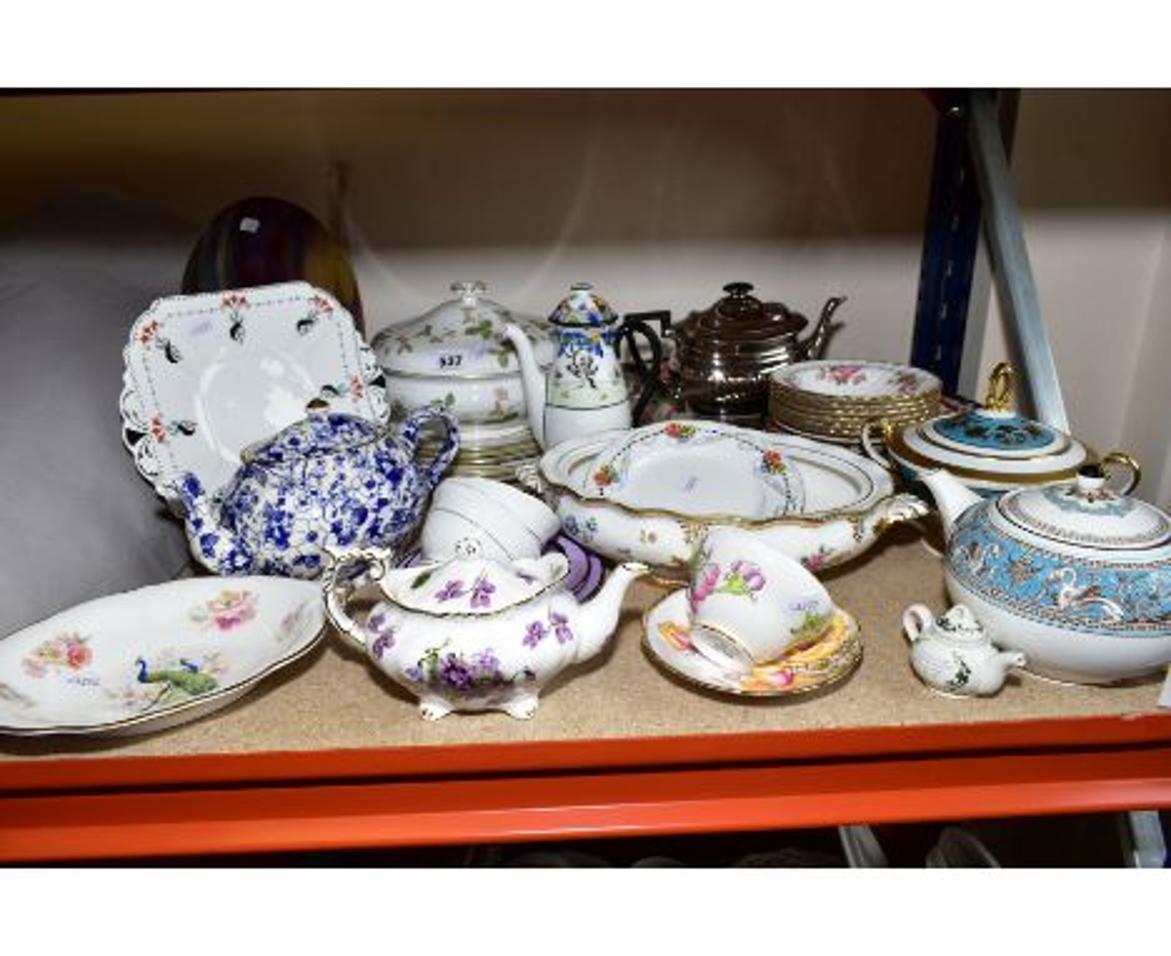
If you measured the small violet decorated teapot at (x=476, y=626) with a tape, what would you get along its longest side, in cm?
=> 20 centimetres
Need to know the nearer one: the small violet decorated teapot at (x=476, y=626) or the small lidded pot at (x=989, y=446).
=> the small violet decorated teapot
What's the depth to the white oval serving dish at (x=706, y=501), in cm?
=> 121 centimetres
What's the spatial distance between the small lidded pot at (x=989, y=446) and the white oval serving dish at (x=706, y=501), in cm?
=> 24 centimetres
